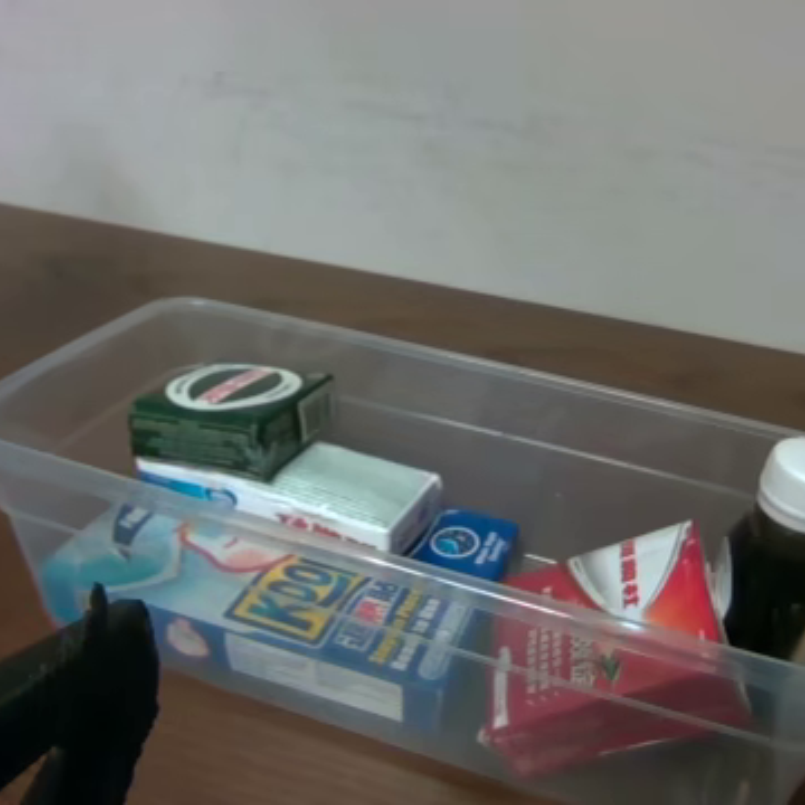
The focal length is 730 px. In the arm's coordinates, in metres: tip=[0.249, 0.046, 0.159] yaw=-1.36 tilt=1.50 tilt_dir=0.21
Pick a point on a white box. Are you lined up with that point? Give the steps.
White box: at (345, 490)
Spot straight below the gripper: below the image
Gap right in the image ≈ -0.065 m
Gap up in the image ≈ 0.174 m
Image right, in the arm's axes = (cos(yaw), sin(yaw)) = (cos(-1.36), sin(-1.36)) = (0.209, -0.978)
Image up, in the arm's axes = (-sin(yaw), cos(yaw)) = (0.978, 0.209)
Move = gap right × image right + gap up × image up = -0.065 × (0.209, -0.978) + 0.174 × (0.978, 0.209) = (0.157, 0.100) m
Target = tip + move = (0.249, 0.046) + (0.157, 0.100) = (0.406, 0.146) m
Distance to move = √(0.157² + 0.100²) = 0.186 m
Lined up (within 0.02 m)? 0.186 ≥ 0.02, so no
